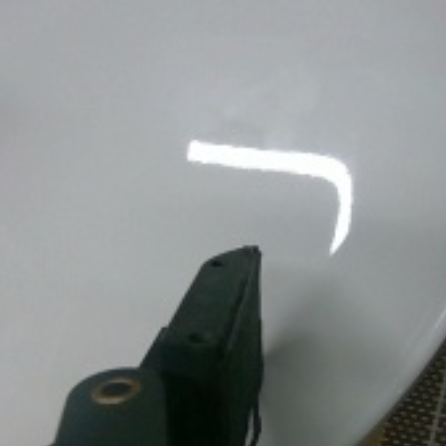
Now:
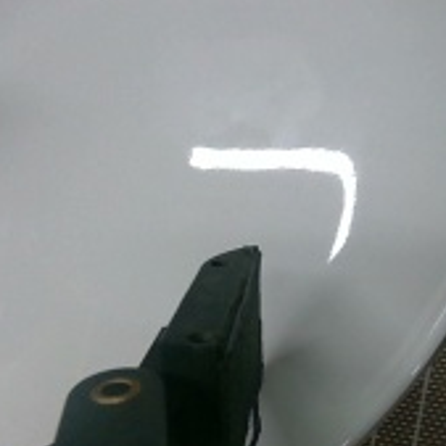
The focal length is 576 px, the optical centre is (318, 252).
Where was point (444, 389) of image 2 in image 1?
out of view
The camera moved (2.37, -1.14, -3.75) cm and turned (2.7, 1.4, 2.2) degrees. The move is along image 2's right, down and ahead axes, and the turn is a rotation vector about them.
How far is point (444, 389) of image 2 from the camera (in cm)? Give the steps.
In image 1: out of view, so can't triangulate
Depth: about 18.3 cm
